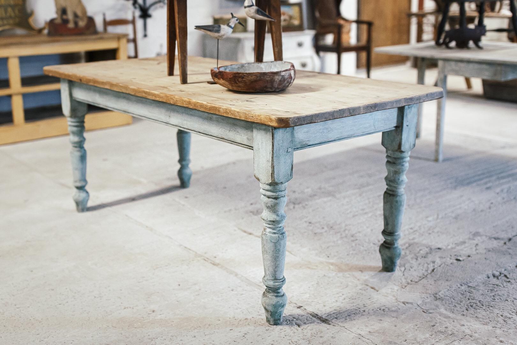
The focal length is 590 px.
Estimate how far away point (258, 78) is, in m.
2.182
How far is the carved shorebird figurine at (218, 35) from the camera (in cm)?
235.2
